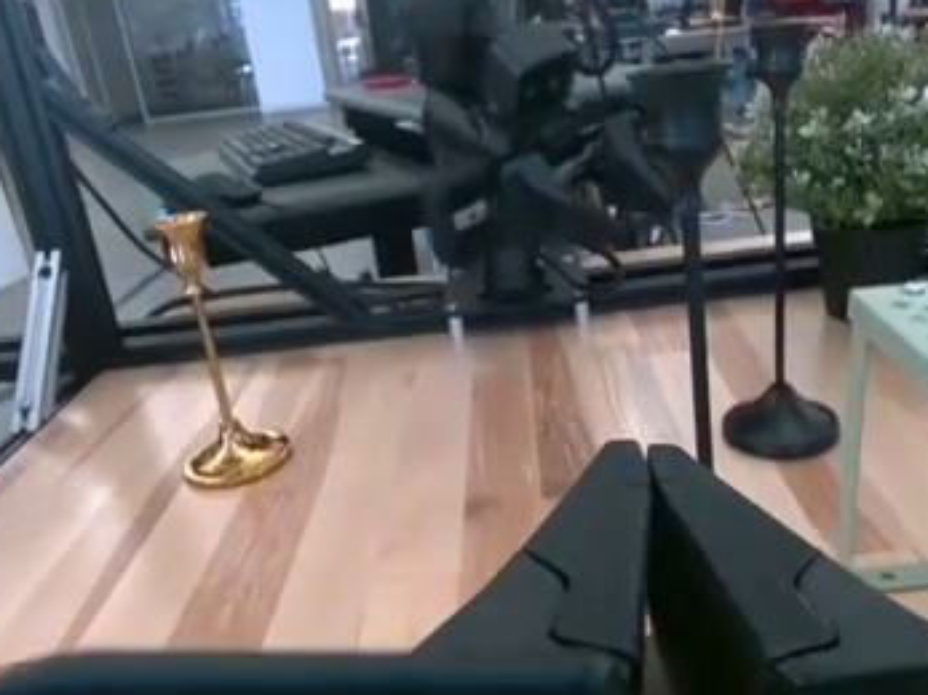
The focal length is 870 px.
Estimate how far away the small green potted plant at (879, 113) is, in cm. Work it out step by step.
Physical span ≈ 15.8 cm
Opposite edges: (852, 35), (926, 245)
Span in pixels = √((926 - 852)² + (245 - 35)²) = 223 px
Distance = focal length · physical span / span in pixels = 870 · 15.8 / 223 = 61.6 cm
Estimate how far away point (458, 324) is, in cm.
71.6
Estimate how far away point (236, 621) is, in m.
0.395
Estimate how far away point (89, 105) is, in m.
0.661
